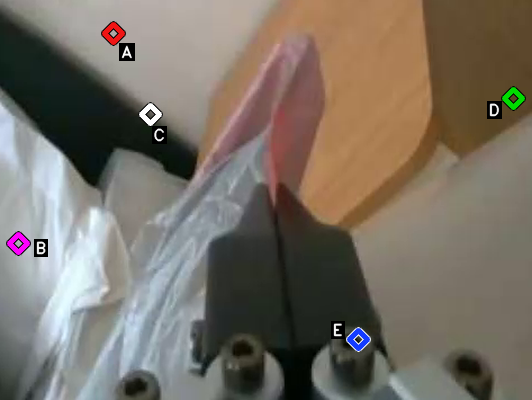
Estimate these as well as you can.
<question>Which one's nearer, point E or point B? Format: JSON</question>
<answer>{"value": "point E"}</answer>
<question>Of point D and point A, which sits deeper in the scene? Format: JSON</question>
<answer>{"value": "point A"}</answer>
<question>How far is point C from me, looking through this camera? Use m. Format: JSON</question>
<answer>{"value_m": 0.864}</answer>
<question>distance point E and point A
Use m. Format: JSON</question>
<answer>{"value_m": 0.743}</answer>
